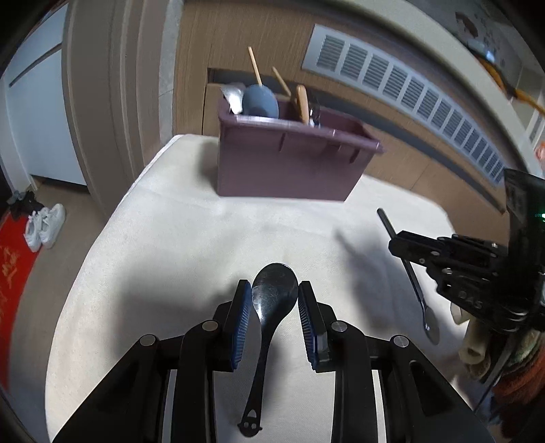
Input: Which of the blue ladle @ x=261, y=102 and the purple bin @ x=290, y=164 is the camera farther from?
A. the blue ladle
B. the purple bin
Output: B
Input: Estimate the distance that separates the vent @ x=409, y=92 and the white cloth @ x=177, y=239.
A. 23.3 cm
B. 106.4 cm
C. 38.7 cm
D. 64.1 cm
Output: C
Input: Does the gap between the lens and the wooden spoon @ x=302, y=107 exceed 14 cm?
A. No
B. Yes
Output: B
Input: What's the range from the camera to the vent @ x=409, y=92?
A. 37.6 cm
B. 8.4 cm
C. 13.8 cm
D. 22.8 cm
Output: D
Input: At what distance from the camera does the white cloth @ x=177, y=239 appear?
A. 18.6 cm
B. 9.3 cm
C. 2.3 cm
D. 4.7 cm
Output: A
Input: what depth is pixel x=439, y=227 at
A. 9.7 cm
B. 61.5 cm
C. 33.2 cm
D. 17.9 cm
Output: C
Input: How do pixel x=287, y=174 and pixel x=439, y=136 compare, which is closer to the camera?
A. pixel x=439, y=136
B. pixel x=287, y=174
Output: B
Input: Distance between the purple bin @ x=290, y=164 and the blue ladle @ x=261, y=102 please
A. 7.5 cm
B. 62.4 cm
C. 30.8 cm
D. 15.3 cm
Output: A
